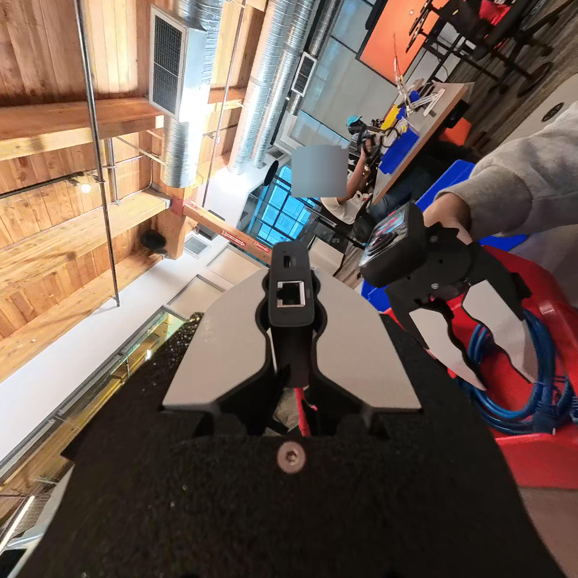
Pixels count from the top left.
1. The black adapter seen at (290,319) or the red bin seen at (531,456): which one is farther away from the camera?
Between the red bin seen at (531,456) and the black adapter seen at (290,319), the one that lies farther from the camera is the red bin.
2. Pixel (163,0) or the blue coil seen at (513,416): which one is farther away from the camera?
Between the blue coil seen at (513,416) and pixel (163,0), the one that lies farther from the camera is pixel (163,0).
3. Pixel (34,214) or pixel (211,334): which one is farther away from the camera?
Between pixel (211,334) and pixel (34,214), the one that lies farther from the camera is pixel (34,214).
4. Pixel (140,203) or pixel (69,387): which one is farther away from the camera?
Between pixel (69,387) and pixel (140,203), the one that lies farther from the camera is pixel (140,203).
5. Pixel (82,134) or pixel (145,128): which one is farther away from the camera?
Between pixel (145,128) and pixel (82,134), the one that lies farther from the camera is pixel (145,128).
